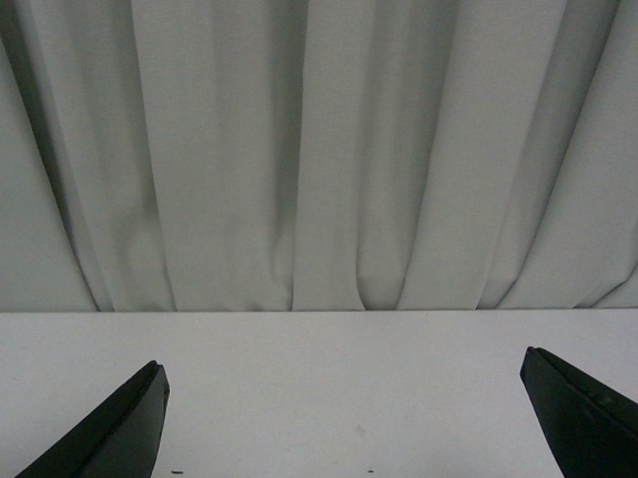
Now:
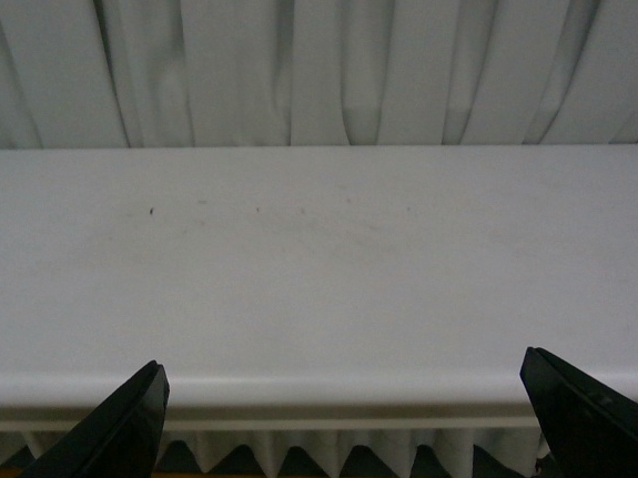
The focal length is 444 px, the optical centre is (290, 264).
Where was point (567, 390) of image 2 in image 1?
on the gripper
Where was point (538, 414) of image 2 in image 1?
on the gripper
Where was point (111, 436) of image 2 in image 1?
on the gripper
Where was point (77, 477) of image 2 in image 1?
on the gripper
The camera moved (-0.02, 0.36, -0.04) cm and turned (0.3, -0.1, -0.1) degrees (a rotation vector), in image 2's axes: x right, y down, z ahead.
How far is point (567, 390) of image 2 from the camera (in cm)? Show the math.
In image 1: it moves with the camera, so can't triangulate
Depth by eye ≈ 8.5 cm
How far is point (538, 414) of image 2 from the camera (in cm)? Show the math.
In image 1: it moves with the camera, so can't triangulate
Depth by eye ≈ 9.6 cm
